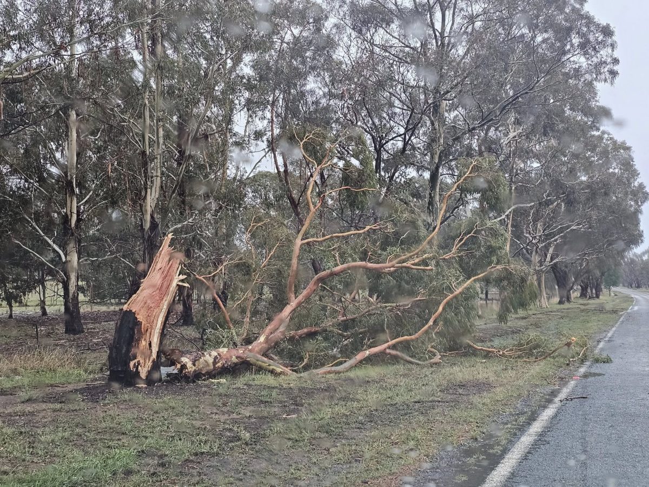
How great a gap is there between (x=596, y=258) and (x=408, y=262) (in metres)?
38.1

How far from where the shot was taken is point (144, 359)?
8055mm

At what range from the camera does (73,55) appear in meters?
12.5

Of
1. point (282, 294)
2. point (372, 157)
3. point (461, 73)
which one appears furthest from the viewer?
point (461, 73)

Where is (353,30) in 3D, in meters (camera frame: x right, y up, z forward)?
(0.94, 6.95, 18.88)

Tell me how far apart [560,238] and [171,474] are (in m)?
38.0

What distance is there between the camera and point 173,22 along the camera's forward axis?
15180 millimetres

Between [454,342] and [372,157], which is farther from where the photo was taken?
[372,157]

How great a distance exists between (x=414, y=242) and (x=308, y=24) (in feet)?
29.8

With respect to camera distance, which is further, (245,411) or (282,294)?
(282,294)

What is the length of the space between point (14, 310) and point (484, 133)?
32196 mm

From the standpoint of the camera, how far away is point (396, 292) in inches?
480

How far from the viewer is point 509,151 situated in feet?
81.9

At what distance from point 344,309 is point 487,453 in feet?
22.3

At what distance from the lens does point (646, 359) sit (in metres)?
11.0

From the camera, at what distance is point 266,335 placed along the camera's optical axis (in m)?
9.66

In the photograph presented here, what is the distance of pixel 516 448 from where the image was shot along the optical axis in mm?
4961

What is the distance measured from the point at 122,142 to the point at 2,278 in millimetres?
11196

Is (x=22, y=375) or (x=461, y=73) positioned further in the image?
(x=461, y=73)

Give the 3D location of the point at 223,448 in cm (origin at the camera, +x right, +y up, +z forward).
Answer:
(-88, -177, 500)

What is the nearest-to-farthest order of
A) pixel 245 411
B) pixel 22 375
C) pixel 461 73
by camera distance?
pixel 245 411 → pixel 22 375 → pixel 461 73

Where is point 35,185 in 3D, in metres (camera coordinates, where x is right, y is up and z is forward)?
(-9.79, 1.95, 19.58)

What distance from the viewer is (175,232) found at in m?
17.2
